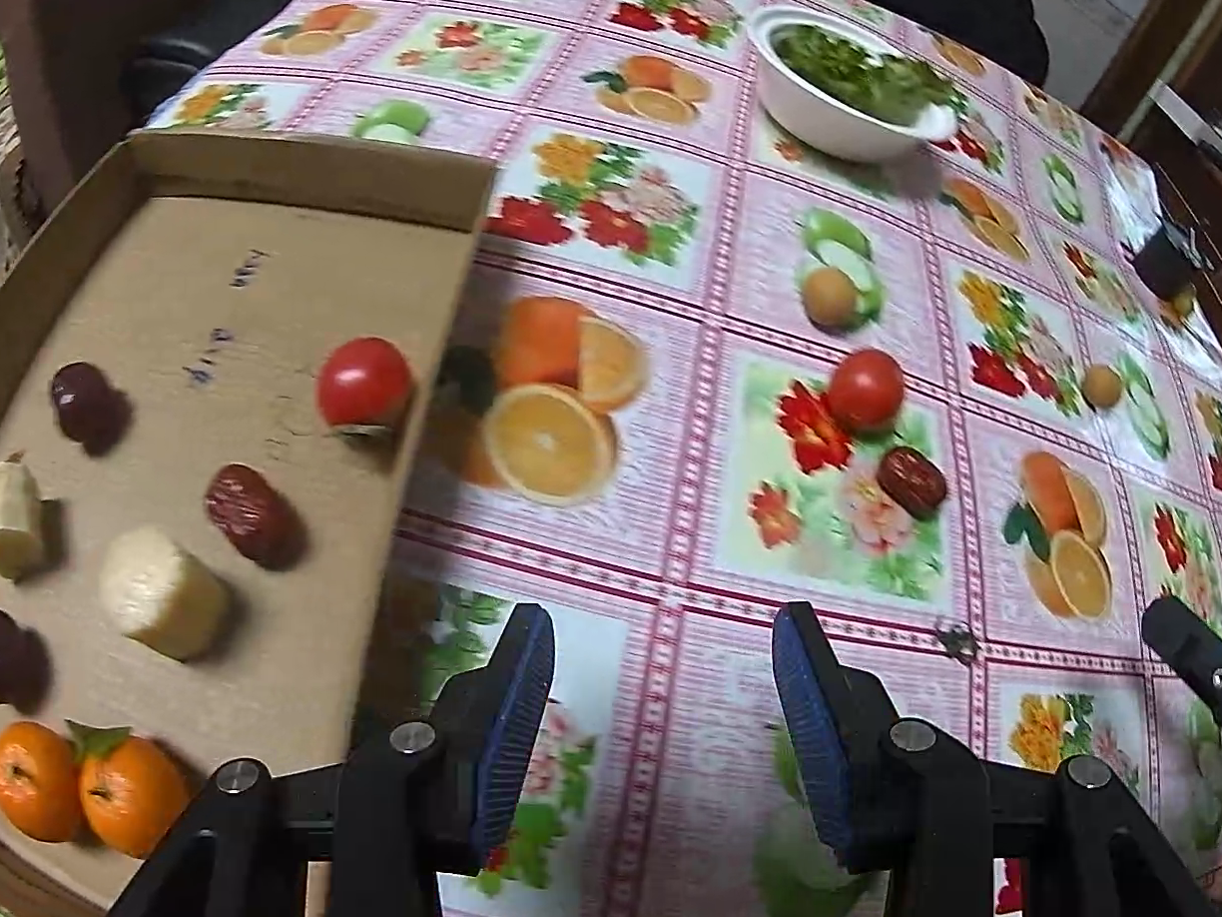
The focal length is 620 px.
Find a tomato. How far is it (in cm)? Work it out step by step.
Position in the image: (867, 384)
Edge pixels: (864, 350), (864, 431)
Size in pixels = 431 − 350 = 81 px
Actual size ≈ 3.2 cm
Distance = focal length × actual size / size in pixels = 620 × 3.2 / 81 = 24.5 cm
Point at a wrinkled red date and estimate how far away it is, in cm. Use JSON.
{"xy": [251, 513], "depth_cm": 14.8}
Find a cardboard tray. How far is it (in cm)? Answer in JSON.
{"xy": [206, 266], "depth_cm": 20.0}
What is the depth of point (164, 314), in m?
0.18
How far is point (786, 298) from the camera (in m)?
0.27
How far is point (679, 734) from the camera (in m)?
0.17
